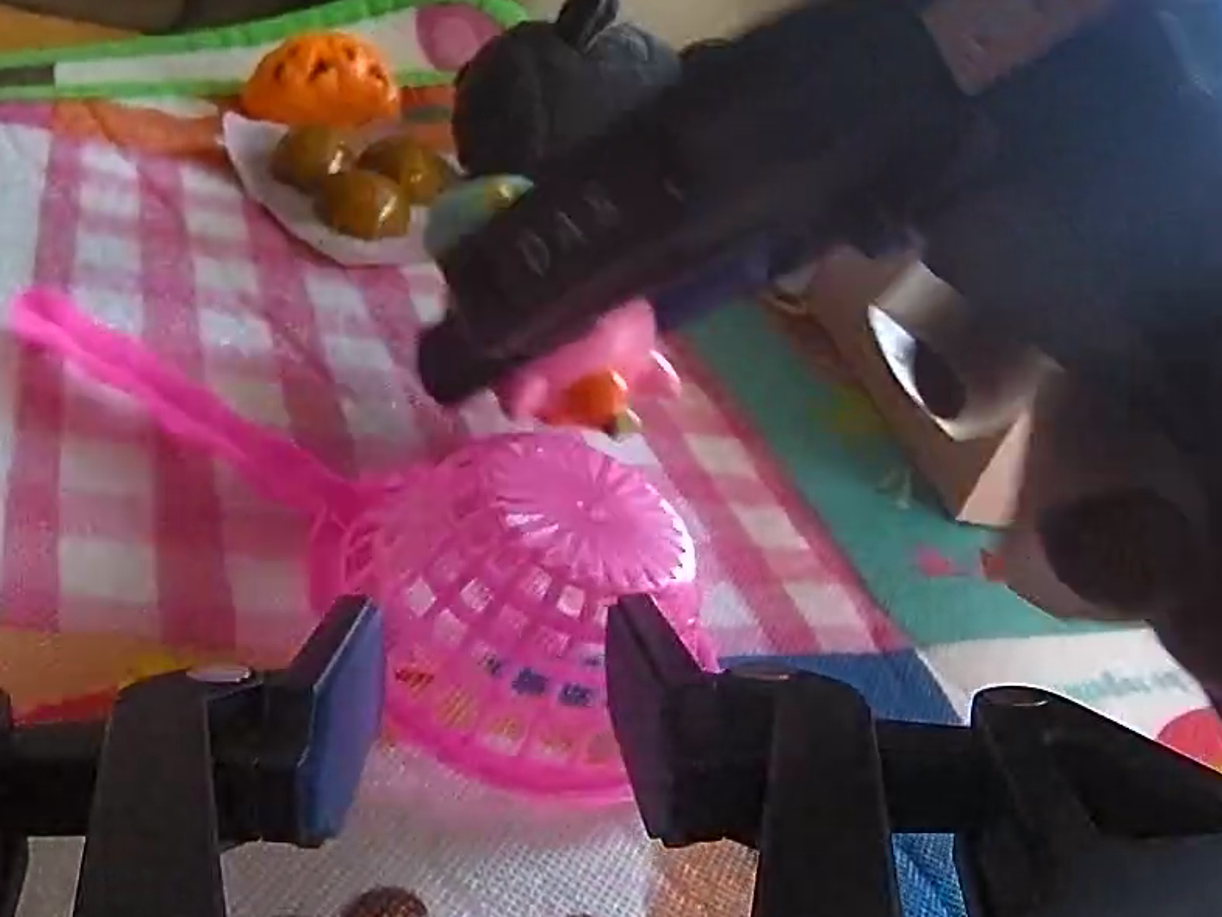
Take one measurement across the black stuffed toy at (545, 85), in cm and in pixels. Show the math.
Physical span ≈ 7.2 cm
Edge pixels: (457, 146), (635, 25)
Span in pixels = sqrt((635 - 457)^2 + (146 - 25)^2) = 215 px
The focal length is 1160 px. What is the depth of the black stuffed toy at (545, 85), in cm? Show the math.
Depth = focal length * physical span / span in pixels = 1160 * 7.2 / 215 = 38.8 cm
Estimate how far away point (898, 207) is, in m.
0.153
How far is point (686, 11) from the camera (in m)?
0.516
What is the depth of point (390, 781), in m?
0.172
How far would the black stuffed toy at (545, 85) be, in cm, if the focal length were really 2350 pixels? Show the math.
Depth = focal length * physical span / span in pixels = 2350 * 7.2 / 215 = 78.7 cm
